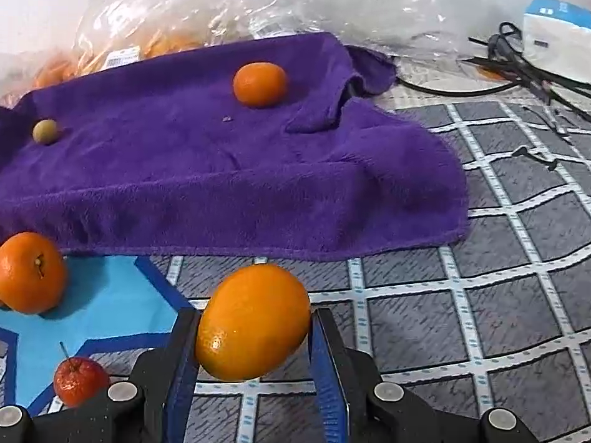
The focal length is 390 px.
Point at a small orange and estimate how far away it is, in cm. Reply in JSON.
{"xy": [30, 271], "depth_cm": 16.1}
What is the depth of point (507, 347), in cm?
11.8
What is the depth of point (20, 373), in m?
0.15
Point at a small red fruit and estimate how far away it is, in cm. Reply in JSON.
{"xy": [79, 378], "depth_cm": 12.8}
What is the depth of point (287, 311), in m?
0.11
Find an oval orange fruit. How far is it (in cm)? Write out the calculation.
Location: (259, 82)
Edge pixels: (233, 84), (288, 84)
Size in pixels = 288 - 233 = 55 px
True size ≈ 4.1 cm
Depth = focal length * true size / size in pixels = 390 * 4.1 / 55 = 29.1 cm
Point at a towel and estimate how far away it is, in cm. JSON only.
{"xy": [159, 161], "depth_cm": 24.8}
